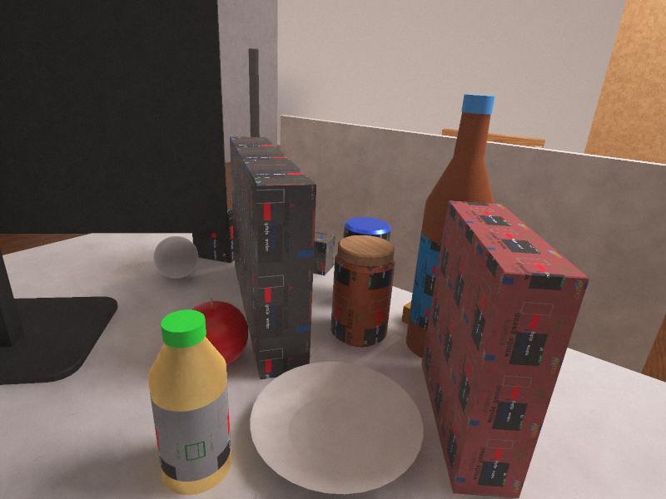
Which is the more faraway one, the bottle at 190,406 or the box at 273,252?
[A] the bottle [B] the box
B
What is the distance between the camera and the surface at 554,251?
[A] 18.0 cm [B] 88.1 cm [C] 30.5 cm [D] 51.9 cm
C
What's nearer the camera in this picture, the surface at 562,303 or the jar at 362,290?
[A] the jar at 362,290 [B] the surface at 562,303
B
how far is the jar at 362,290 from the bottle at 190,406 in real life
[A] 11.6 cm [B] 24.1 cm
B
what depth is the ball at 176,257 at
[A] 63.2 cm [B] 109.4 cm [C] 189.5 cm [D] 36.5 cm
A
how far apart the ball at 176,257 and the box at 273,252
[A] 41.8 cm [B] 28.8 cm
B
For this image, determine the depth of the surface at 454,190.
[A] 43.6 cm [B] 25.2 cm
A
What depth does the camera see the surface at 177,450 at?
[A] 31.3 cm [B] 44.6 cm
A
